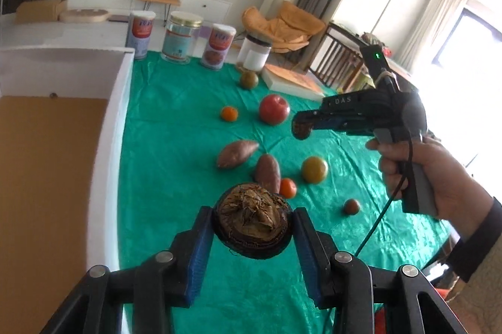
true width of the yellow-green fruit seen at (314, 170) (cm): 4.9
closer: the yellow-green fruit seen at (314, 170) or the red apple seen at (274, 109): yellow-green fruit
